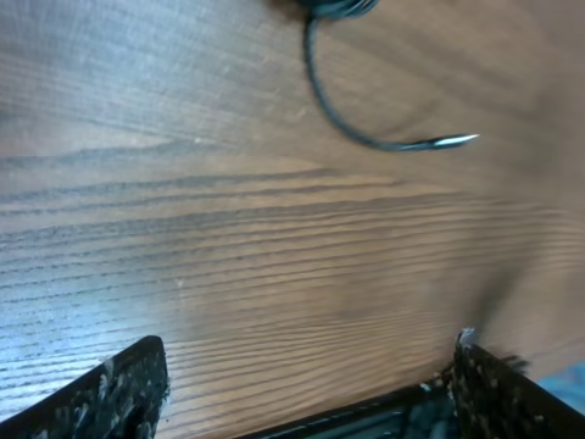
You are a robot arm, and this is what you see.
I'd like to know the distance between the surface at (212, 87) and the surface at (386, 165).
[a] 5.7 inches
[b] 3.1 inches
[c] 0.9 inches
[d] 1.7 inches
=> a
I'd like to know the distance between the surface at (338, 322) and the surface at (584, 323).
[a] 22.1 inches
[b] 41.4 inches
[c] 77.7 inches
=> a
I'd like to know the distance between the surface at (166, 131) and the surface at (84, 409).
[a] 6.6 inches
[b] 4.0 inches
=> a
Given 18 inches, is the surface at (166, 131) nearer the camera than that?
[a] No
[b] Yes
=> b
Out of the surface at (584, 323) and the surface at (84, 409), which one is the farther away?
[a] the surface at (84, 409)
[b] the surface at (584, 323)
=> b
